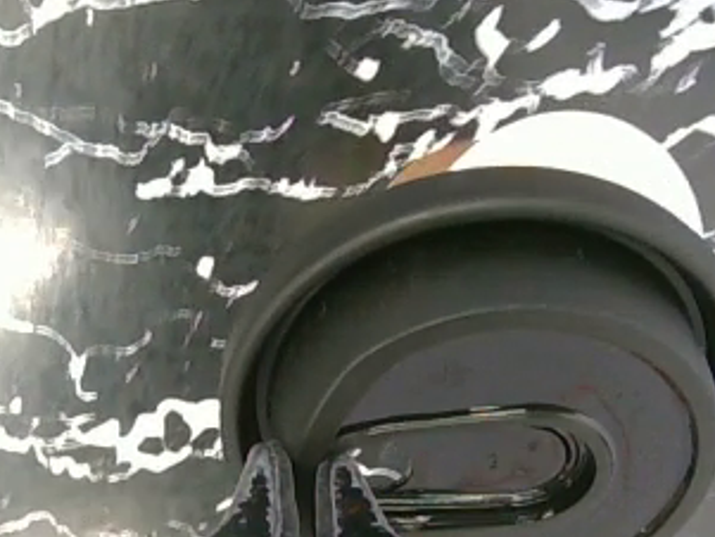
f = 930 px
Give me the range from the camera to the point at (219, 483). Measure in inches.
About 13.7 in from the camera.
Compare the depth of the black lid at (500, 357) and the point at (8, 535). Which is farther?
That's the point at (8, 535).
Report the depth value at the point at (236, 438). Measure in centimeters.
15.0 cm, roughly.
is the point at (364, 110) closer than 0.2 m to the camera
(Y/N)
N
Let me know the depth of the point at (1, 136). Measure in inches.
12.2 in or so.
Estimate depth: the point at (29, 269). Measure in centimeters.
It's 31.8 cm away.
